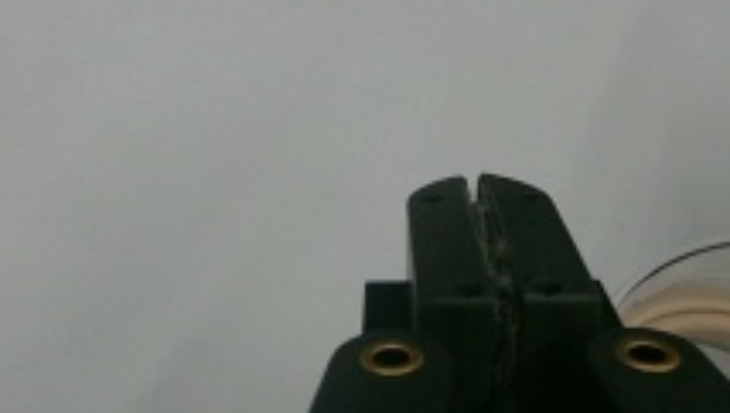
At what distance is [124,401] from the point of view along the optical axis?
7.77 inches

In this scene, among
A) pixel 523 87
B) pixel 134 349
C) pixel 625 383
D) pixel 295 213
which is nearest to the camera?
pixel 625 383

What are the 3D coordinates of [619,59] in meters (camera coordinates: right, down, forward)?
(0.117, -0.067, 0.337)

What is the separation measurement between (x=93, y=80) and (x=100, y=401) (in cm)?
12.1

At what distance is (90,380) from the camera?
199 mm

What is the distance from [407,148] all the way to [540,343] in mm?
198

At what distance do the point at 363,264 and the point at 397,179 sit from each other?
0.041 m

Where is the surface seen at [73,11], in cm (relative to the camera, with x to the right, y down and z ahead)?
(-10.8, -7.2, 28.9)

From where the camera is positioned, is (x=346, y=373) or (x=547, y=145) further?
(x=547, y=145)

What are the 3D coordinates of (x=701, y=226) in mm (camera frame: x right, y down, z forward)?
(131, 8, 280)

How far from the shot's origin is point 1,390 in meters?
0.194

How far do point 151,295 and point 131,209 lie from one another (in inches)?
1.26

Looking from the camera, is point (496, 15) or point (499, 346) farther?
point (496, 15)

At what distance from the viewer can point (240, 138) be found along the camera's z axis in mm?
264

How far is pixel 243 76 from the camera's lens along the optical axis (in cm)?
28.5

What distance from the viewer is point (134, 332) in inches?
8.29

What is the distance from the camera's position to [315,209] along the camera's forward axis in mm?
250

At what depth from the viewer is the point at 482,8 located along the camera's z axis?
1.124 feet

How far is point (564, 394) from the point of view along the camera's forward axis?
82mm

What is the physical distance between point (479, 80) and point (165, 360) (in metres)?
0.173

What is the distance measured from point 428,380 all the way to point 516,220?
0.118ft

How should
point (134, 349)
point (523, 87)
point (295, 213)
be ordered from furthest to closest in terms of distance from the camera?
point (523, 87) > point (295, 213) > point (134, 349)

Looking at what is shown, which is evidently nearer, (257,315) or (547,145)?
(257,315)
